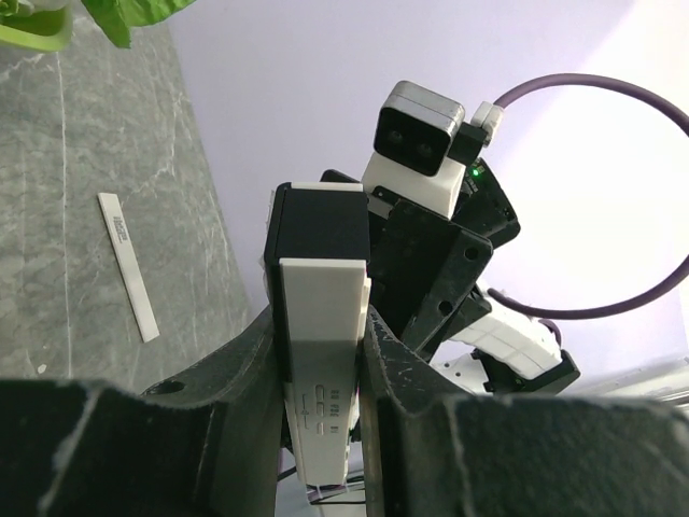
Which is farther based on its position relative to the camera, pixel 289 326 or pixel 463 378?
pixel 463 378

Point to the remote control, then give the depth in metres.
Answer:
(319, 323), 0.104 metres

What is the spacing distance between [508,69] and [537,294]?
1.412 feet

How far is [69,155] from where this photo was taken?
376 millimetres

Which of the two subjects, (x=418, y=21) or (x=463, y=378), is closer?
(x=463, y=378)

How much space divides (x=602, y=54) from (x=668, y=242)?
37.5cm

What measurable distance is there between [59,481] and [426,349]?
231mm

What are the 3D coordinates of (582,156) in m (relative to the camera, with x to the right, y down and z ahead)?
(0.452, -0.197, 0.787)

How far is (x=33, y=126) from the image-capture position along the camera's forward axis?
0.340 metres

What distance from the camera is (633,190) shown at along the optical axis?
786mm

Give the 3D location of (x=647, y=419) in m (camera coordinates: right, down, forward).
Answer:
(0.024, 0.012, 0.033)

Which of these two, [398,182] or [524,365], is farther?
[524,365]

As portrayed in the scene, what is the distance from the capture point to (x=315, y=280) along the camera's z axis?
93 mm

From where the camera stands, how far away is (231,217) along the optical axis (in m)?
0.819

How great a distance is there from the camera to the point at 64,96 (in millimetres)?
391

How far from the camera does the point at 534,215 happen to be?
2.624 ft

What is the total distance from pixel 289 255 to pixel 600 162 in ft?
2.866

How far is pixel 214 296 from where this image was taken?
2.076 feet
